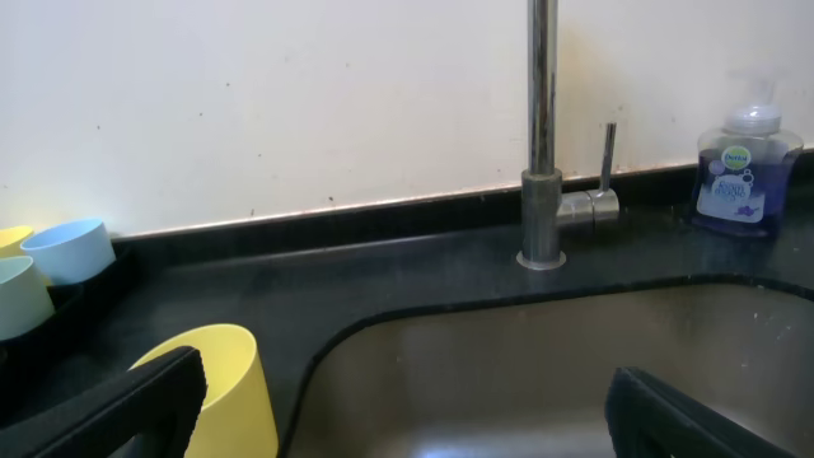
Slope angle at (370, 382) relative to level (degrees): 80°
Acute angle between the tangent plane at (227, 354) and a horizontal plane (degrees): 72°
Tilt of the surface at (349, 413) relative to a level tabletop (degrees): 82°
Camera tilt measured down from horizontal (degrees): 26°
